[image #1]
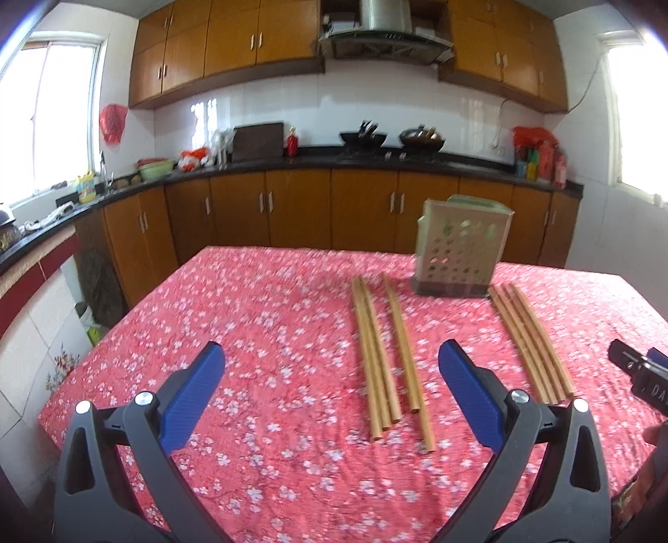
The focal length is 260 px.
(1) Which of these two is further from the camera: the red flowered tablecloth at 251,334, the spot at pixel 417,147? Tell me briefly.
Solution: the spot at pixel 417,147
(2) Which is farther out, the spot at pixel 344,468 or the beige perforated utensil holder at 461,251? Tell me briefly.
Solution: It would be the beige perforated utensil holder at 461,251.
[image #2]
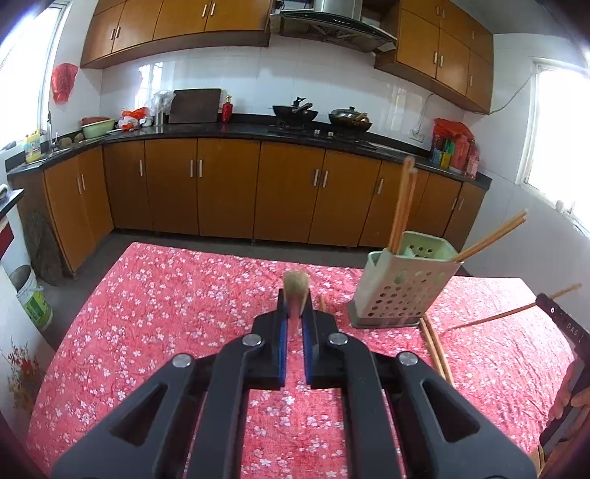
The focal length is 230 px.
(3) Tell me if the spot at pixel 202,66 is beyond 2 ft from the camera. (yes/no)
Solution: yes
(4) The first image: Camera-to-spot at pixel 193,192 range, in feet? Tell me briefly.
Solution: Depth: 4.7 ft.
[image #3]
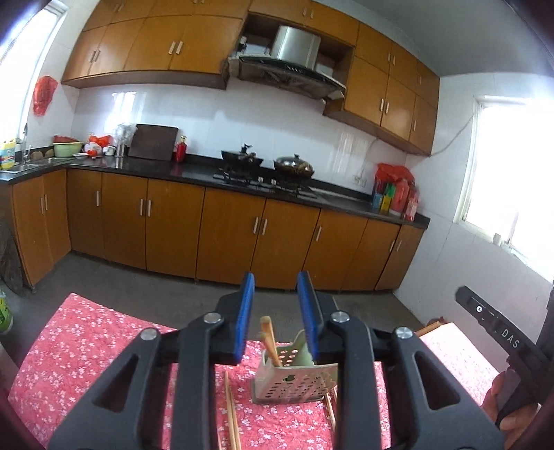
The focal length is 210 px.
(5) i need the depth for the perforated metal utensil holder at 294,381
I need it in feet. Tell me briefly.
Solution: Depth: 0.8 ft.
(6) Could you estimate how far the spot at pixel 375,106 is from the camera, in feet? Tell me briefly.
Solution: The camera is 4.6 ft from the spot at pixel 375,106.
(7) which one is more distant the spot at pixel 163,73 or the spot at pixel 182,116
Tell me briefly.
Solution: That would be the spot at pixel 182,116.
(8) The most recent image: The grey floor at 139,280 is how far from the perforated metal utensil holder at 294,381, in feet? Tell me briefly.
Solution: Just about 4.7 ft.
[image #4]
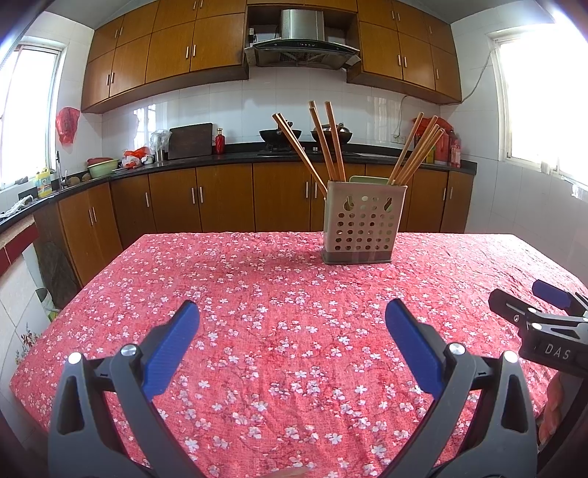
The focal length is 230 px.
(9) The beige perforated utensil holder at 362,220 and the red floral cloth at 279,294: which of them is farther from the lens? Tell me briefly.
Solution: I'd go with the beige perforated utensil holder.
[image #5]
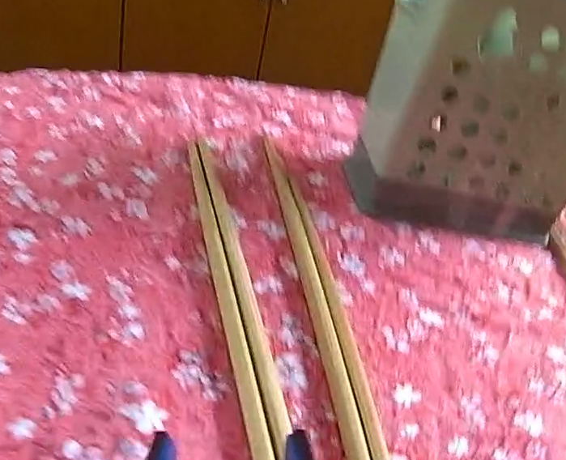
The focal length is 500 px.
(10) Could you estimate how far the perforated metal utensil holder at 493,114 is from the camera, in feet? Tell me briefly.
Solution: Approximately 0.7 ft.
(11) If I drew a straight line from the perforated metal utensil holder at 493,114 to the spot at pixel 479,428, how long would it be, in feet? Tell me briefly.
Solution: approx 0.5 ft
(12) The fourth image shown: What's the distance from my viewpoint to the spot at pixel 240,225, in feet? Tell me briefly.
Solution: I'd estimate 5.0 ft.
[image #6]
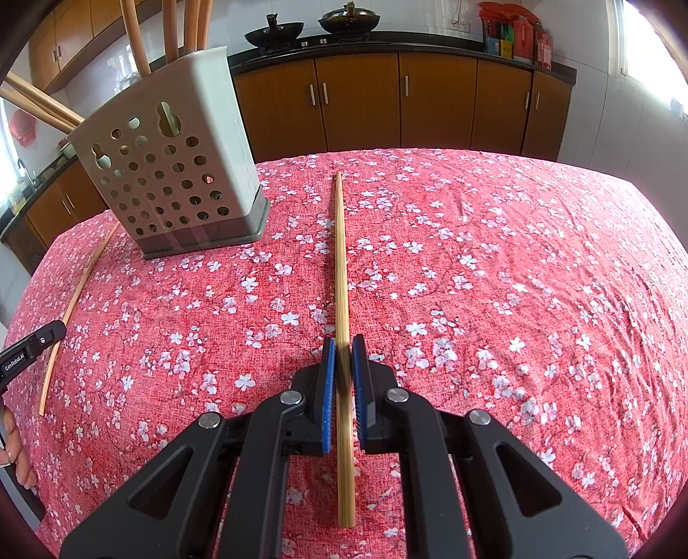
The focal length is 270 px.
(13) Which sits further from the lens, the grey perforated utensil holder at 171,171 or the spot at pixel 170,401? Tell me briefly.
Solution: the grey perforated utensil holder at 171,171
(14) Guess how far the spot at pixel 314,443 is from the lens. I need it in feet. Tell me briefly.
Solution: It's 0.2 ft away.
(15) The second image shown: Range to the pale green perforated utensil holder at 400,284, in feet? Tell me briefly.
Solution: Approximately 0.9 ft.
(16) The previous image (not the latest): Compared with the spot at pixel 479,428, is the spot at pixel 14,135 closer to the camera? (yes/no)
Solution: no
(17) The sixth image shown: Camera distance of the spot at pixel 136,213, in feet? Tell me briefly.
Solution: 0.5 ft or so.
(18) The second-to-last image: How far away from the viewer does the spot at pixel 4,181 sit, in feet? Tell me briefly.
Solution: Somewhere near 0.7 ft.
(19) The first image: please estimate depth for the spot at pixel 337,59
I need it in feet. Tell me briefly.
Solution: 4.8 ft or so.
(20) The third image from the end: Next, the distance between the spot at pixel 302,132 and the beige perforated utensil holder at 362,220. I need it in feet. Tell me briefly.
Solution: Looks like 5.7 ft.
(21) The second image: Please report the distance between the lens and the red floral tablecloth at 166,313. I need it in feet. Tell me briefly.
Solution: 0.9 ft, roughly.
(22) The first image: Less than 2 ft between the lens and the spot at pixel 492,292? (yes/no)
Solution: yes
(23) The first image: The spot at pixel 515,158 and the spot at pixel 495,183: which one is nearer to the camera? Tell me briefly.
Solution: The spot at pixel 495,183 sits closer.
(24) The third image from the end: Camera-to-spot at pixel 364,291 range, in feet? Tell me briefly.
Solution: Roughly 1.0 ft.
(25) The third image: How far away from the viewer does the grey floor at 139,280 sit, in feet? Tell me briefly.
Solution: Around 4.1 ft.
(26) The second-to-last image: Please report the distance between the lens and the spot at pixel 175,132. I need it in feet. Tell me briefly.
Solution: Roughly 0.9 ft.
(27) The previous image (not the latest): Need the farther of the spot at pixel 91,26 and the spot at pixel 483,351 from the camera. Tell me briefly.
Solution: The spot at pixel 91,26 is further away.
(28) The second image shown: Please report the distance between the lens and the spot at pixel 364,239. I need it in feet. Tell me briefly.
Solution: Estimated at 5.3 ft.
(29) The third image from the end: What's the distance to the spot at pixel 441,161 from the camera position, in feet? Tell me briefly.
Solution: Somewhere near 5.4 ft.
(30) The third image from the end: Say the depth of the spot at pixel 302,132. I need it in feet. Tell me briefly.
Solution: It's about 6.0 ft away.
